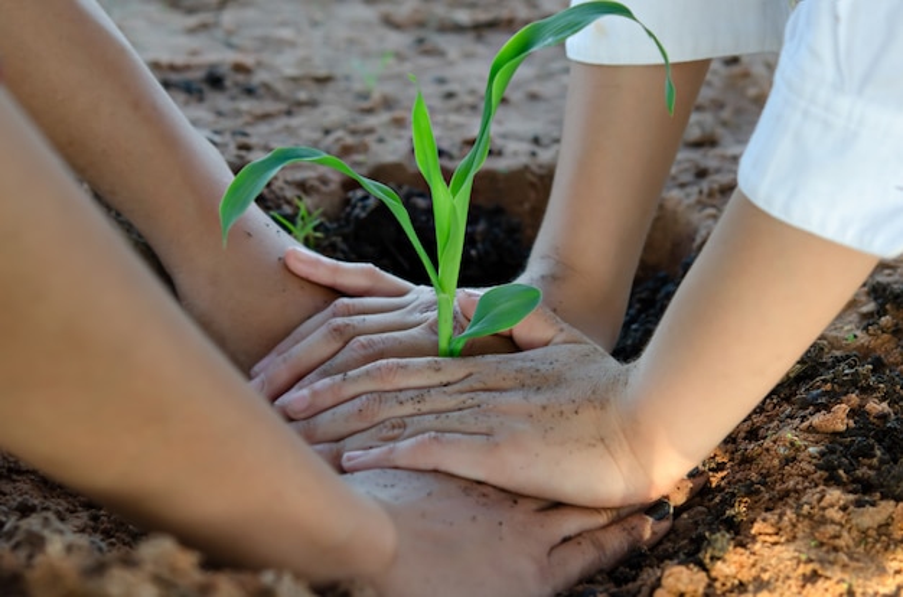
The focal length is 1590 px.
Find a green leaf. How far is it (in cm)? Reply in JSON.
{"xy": [289, 156], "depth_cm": 70.9}
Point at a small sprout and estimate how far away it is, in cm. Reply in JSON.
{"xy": [302, 224], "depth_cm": 93.5}
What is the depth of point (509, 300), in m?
0.753
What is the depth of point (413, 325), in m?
0.814
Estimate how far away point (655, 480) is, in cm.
70.7
